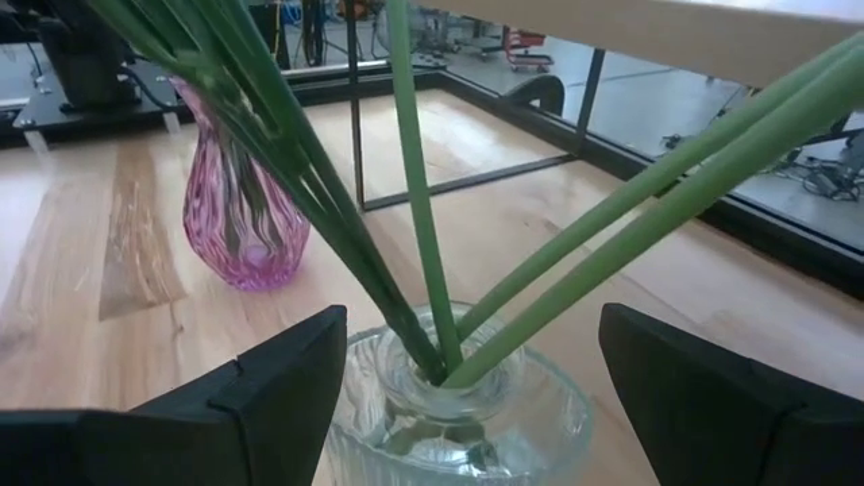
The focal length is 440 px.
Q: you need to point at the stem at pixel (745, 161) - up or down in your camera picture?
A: up
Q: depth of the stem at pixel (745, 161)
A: 52 millimetres
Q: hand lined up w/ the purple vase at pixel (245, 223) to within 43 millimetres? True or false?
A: false
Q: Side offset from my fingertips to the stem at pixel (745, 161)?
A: 27 millimetres to the right
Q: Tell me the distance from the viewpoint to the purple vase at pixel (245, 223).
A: 209 millimetres
